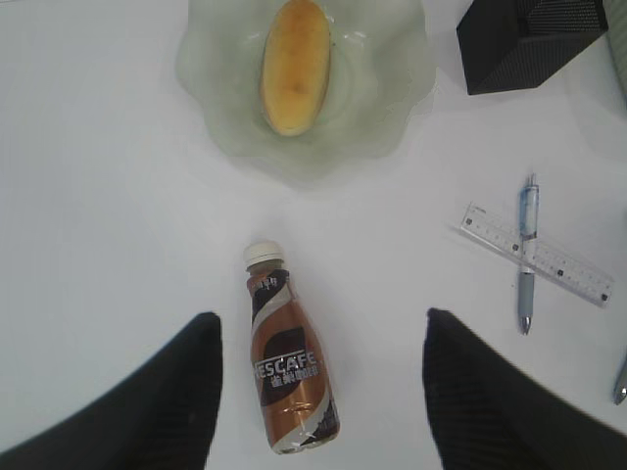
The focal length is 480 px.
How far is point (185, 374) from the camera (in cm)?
9.1
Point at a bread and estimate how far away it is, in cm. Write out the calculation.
Position in the image: (295, 69)
Edge pixels: (262, 63), (329, 72)
Size in the image = √((329 - 262)² + (72 - 63)²) = 68 px
True size ≈ 5.6 cm
Depth = focal length × true size / size in the image = 480 × 5.6 / 68 = 39.5 cm
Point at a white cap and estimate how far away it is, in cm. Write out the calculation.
Position in the image: (266, 250)
Edge pixels: (244, 257), (280, 249)
Size in the image = √((280 - 244)² + (257 - 249)²) = 37 px
True size ≈ 3.2 cm
Depth = focal length × true size / size in the image = 480 × 3.2 / 37 = 41.5 cm
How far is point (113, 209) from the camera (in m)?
0.436
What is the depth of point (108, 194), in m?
0.437
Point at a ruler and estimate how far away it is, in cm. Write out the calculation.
Position in the image: (571, 273)
Edge pixels: (531, 267), (545, 241)
Size in the image = √((545 - 531)² + (267 - 241)²) = 30 px
True size ≈ 2.9 cm
Depth = focal length × true size / size in the image = 480 × 2.9 / 30 = 46.4 cm
